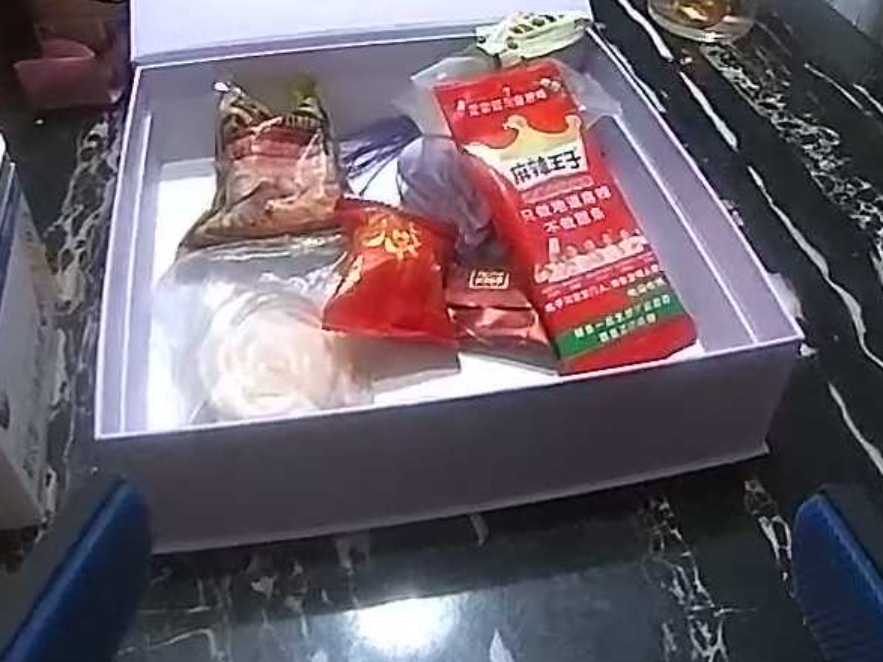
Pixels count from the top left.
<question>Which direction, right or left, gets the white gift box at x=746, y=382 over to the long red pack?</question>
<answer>left</answer>
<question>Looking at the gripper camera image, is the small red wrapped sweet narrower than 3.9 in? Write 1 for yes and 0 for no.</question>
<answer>1</answer>
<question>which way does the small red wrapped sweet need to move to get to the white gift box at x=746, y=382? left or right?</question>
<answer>right</answer>
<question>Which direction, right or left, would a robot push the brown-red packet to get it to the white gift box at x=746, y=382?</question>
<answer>right</answer>
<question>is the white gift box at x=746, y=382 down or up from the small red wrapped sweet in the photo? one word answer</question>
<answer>down</answer>
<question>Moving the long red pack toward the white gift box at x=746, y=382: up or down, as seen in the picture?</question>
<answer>down</answer>
